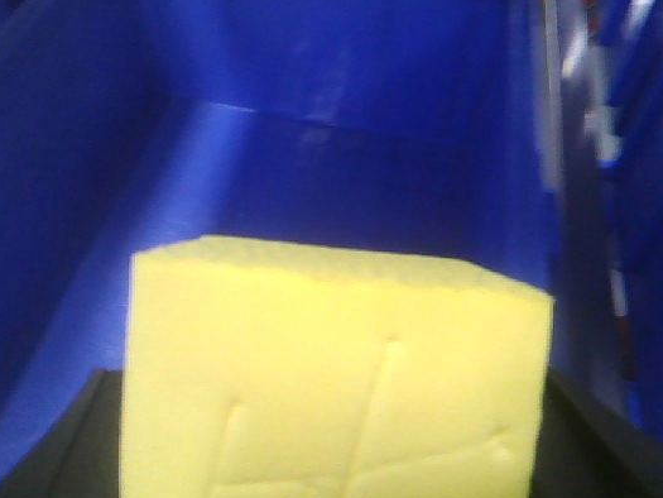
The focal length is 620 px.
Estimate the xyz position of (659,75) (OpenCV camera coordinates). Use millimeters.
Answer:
(242, -129, 468)

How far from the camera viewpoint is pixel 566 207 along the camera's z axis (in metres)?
0.559

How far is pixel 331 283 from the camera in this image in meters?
0.081

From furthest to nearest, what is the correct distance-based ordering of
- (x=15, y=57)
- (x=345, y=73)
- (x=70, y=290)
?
(x=345, y=73) → (x=70, y=290) → (x=15, y=57)

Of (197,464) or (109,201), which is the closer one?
(197,464)

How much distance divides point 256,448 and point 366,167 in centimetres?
51.1

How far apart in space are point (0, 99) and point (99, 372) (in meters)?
0.363

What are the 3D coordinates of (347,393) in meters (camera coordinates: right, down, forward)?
(0.002, 0.019, 0.082)

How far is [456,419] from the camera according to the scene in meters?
0.084

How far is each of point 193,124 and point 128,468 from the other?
556 mm

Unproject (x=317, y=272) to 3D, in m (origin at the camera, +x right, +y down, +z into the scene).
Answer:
(-0.002, 0.003, 0.083)

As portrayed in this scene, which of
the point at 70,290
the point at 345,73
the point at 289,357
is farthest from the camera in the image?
the point at 345,73

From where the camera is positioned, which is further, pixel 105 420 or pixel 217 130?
pixel 217 130

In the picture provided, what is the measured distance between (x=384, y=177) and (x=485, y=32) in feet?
0.490

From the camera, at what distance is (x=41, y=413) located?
0.417 metres

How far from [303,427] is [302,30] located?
511 millimetres

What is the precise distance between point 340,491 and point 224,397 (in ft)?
0.063

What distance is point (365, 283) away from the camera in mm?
82

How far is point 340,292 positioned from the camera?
0.081 m

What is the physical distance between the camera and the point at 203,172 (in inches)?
22.56

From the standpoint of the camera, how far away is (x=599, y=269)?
514 millimetres

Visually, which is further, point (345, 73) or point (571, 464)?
point (345, 73)

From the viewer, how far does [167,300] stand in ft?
0.267
